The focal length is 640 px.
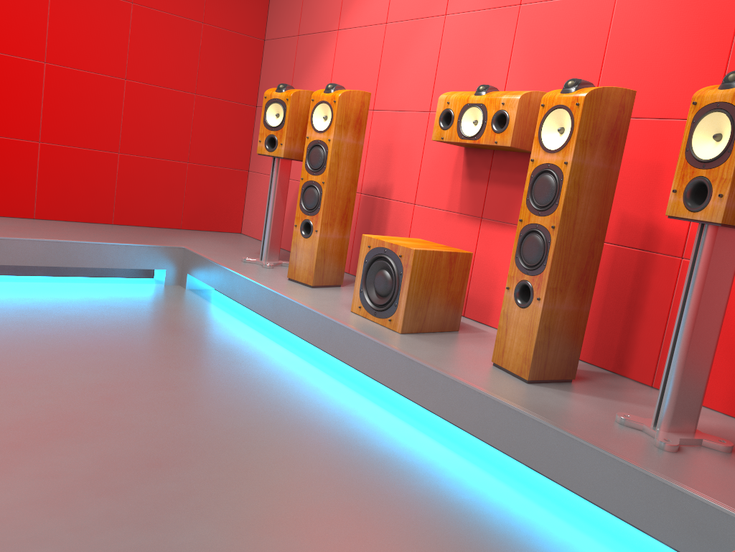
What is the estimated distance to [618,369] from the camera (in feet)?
8.31

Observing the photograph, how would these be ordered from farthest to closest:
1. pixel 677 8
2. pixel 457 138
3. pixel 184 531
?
pixel 457 138
pixel 677 8
pixel 184 531

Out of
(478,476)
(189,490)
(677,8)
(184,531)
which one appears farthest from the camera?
(677,8)

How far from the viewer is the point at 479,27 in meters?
3.15

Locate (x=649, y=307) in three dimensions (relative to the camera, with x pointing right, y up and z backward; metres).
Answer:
(1.08, -0.12, -2.44)

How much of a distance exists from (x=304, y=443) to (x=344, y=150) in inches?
67.2

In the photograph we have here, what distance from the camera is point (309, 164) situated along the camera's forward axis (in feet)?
10.9

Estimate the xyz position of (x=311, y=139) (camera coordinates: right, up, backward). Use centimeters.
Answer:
(-29, 71, -330)

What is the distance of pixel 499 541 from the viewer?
1655 millimetres

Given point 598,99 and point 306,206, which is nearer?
point 598,99

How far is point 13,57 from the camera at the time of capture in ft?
12.9

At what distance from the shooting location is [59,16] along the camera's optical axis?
403cm

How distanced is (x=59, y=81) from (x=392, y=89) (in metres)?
2.18

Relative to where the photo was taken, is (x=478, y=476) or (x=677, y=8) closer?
(x=478, y=476)

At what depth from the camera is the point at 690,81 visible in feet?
7.66

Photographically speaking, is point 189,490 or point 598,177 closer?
point 189,490

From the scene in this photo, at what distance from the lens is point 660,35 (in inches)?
95.5

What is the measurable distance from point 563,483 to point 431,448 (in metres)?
0.50

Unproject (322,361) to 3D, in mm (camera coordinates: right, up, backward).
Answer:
(-208, -394, -2949)

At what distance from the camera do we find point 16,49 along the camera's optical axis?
3927mm

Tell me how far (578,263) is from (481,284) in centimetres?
92

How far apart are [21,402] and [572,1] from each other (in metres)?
2.63

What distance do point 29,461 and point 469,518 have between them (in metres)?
1.19
